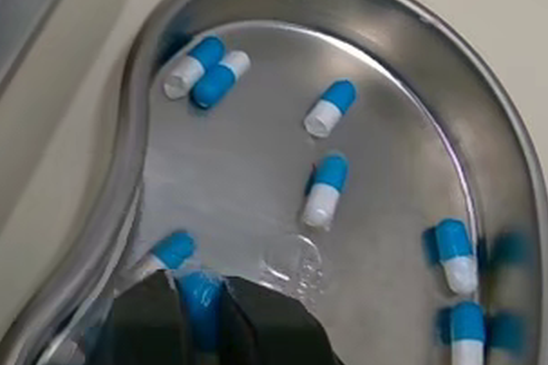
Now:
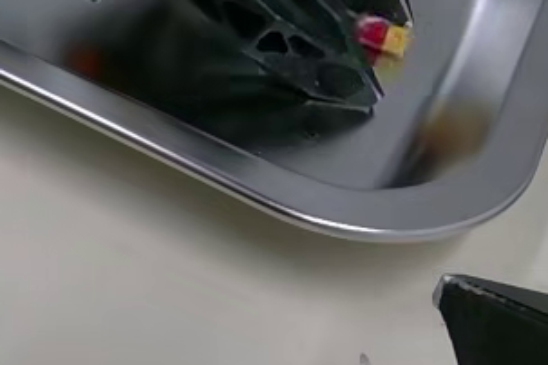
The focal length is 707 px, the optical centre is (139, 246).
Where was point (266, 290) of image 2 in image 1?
out of view
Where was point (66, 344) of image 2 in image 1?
out of view
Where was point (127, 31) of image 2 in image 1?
out of view
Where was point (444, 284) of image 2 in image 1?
on the gripper
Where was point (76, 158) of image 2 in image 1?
out of view
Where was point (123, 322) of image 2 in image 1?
out of view
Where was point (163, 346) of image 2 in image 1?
out of view
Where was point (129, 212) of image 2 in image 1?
out of view
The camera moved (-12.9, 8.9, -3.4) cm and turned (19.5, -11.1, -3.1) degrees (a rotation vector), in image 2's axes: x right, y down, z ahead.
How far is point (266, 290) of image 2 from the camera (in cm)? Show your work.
Match in image 1: out of view, so can't triangulate
Depth by eye ≈ 16.9 cm
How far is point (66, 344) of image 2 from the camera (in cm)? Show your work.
Match in image 1: out of view, so can't triangulate
Depth by eye ≈ 15.8 cm
